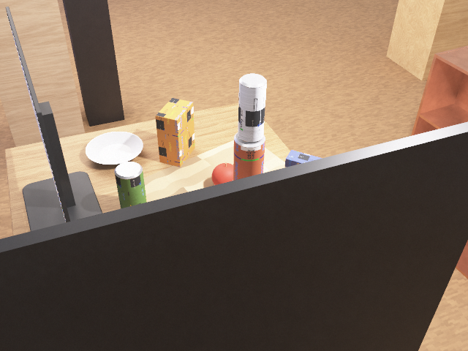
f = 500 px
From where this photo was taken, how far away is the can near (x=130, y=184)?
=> About 3.8ft.
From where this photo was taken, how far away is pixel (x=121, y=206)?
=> About 4.0ft.
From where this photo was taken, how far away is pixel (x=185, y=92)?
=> About 10.3ft.
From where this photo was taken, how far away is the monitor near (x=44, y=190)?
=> About 4.2ft.
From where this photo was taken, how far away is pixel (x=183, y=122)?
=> About 4.4ft.
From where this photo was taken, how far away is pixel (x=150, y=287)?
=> About 2.1ft.
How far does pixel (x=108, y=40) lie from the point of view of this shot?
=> The depth is 8.4ft.
